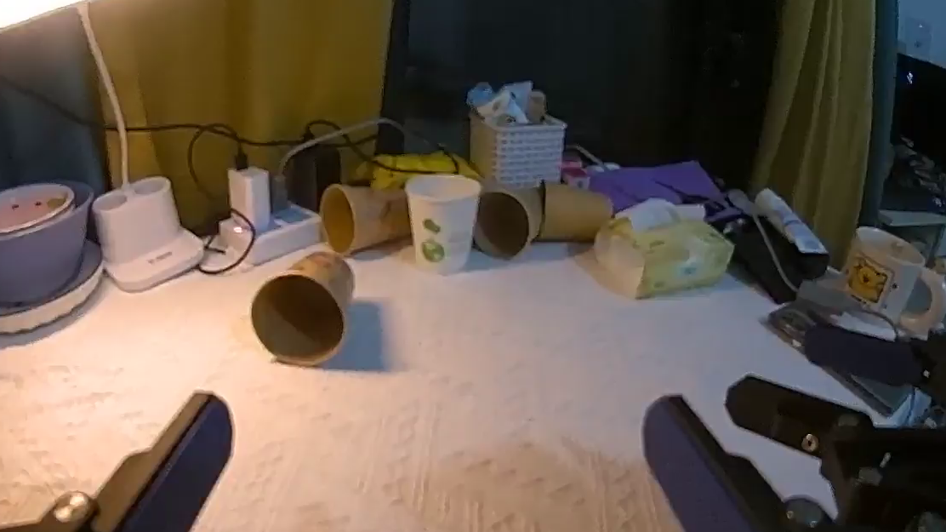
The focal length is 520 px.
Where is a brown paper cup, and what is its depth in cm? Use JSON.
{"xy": [298, 316], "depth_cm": 39.7}
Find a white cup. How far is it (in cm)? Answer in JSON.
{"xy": [444, 204], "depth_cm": 46.8}
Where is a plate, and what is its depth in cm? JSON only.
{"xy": [19, 316], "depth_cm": 33.3}
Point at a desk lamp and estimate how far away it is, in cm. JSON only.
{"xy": [146, 247], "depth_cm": 47.3}
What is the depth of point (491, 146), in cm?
61.3
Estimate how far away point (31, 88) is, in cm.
38.9
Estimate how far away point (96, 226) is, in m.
0.441
